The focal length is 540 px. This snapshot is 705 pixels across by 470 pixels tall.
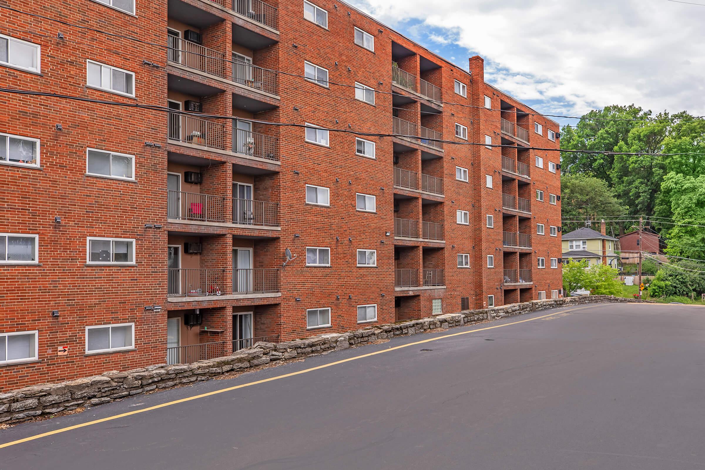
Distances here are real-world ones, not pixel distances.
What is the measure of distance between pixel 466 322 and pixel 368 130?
36.0 feet

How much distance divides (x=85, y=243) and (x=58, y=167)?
2.17 m

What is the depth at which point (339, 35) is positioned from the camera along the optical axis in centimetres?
2470

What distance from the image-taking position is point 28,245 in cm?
1394

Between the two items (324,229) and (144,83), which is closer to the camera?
(144,83)

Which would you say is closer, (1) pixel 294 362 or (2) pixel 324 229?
(1) pixel 294 362

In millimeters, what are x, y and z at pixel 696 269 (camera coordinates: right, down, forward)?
(39545, 3929, 62156)

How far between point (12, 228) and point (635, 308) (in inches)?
1584

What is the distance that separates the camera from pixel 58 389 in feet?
39.6

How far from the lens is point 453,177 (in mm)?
33312

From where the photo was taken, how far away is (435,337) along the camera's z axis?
22.8 m

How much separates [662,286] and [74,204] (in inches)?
2549

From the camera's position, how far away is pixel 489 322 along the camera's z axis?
28969mm

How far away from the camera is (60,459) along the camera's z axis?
8961 mm

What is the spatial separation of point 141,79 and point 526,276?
1332 inches

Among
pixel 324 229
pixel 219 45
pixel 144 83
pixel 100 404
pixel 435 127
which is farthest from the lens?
pixel 435 127

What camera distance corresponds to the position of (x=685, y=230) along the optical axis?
66.4 meters

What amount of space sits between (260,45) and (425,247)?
575 inches

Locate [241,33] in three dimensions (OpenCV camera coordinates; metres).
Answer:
(-4.27, -7.74, 20.84)

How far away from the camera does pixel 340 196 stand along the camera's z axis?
24172mm

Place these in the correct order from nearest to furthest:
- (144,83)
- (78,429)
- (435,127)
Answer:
(78,429) → (144,83) → (435,127)

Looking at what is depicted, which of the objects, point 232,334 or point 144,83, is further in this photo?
point 232,334

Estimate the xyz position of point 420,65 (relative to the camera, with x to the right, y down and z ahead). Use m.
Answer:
(4.11, -10.23, 32.59)
